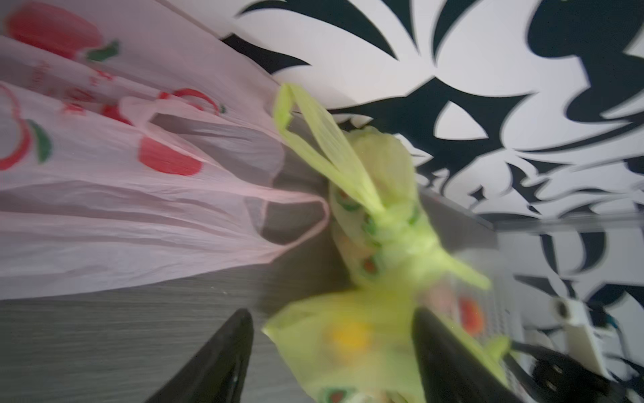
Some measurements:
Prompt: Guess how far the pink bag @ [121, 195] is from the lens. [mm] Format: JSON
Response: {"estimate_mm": 198}

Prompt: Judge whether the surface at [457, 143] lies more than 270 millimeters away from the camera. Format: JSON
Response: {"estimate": true}

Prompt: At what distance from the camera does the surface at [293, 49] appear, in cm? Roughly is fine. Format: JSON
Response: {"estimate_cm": 27}

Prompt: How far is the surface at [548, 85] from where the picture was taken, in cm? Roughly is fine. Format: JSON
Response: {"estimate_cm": 29}

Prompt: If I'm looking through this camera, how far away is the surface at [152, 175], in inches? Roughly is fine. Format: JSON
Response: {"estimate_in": 8}

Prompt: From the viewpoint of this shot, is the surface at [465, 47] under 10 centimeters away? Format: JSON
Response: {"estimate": false}

